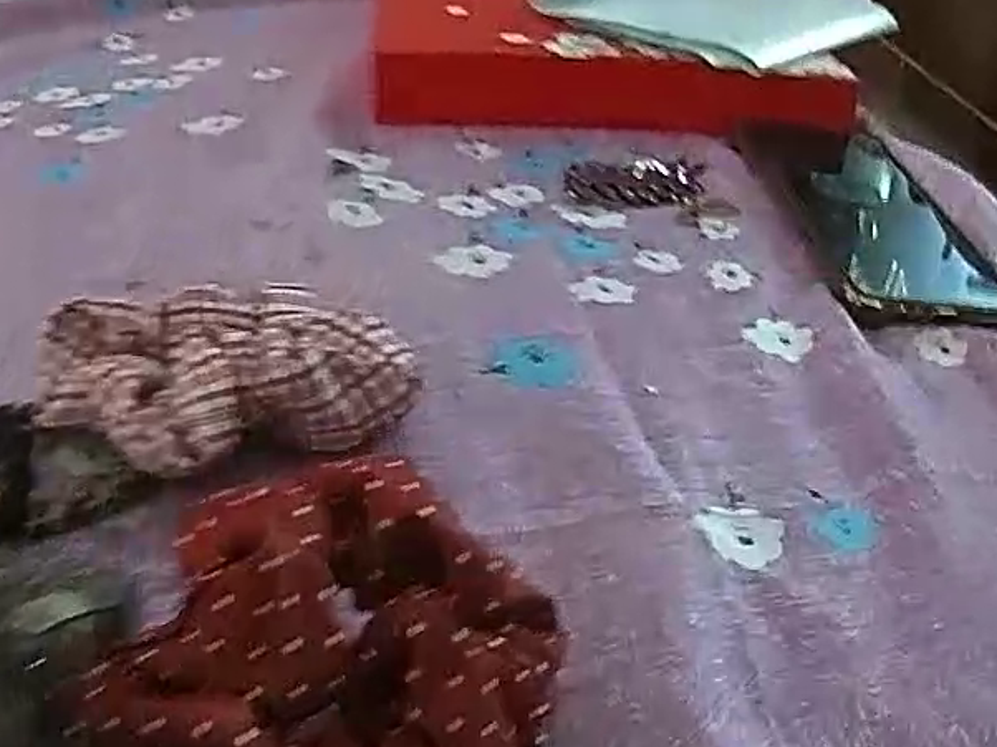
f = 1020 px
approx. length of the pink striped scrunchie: 0.101 m
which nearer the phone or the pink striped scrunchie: the pink striped scrunchie
